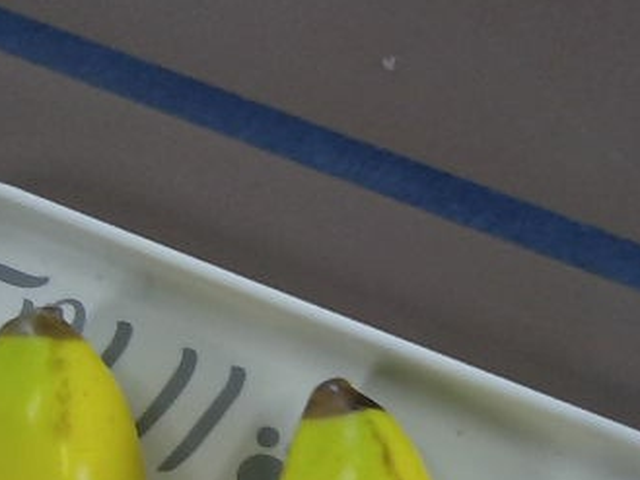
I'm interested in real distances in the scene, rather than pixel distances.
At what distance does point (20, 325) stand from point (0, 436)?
2.4cm

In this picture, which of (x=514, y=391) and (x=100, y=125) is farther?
(x=100, y=125)

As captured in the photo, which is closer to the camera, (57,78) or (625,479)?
(625,479)

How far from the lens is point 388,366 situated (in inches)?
7.75

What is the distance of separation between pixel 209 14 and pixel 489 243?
3.33 inches

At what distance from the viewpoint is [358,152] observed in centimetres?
20.7

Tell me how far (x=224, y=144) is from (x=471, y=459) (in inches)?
3.56

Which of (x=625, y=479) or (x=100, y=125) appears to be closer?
(x=625, y=479)

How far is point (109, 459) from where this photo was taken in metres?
0.179

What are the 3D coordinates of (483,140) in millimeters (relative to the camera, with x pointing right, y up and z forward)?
(37, 22, 203)

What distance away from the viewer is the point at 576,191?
0.198 meters

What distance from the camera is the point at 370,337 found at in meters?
0.194

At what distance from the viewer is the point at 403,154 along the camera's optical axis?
0.673 feet

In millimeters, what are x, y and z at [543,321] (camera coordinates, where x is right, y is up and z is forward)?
(49, -18, 196)

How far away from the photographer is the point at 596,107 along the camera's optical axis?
200mm

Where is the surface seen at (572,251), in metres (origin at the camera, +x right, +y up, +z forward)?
(0.056, -0.003, 0.197)

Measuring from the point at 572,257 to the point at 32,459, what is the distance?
119mm

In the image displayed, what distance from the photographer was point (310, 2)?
8.37 inches

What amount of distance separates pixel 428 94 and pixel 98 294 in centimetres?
8.8

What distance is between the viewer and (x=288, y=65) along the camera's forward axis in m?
0.211

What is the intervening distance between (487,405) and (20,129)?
12.6cm
